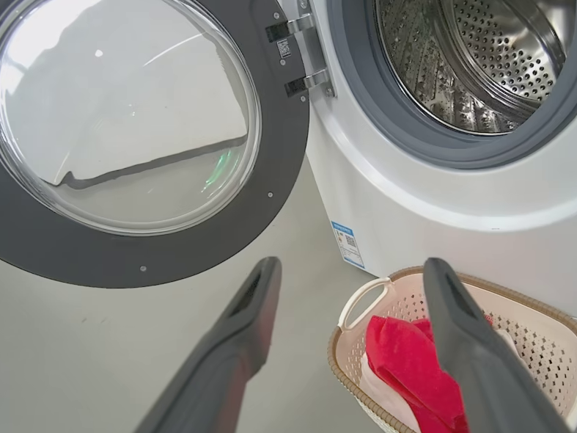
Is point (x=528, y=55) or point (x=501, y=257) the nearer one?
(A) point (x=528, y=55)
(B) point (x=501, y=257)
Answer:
B
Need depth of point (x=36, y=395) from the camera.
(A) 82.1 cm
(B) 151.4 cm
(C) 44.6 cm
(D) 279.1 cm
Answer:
A
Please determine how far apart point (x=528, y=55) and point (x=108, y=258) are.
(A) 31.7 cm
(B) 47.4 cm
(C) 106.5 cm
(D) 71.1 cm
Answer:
D
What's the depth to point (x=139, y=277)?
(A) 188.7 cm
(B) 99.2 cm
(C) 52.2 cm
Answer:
C
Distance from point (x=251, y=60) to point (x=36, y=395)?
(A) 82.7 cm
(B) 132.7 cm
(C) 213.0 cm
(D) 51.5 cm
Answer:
A
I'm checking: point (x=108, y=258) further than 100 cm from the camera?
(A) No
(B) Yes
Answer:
A
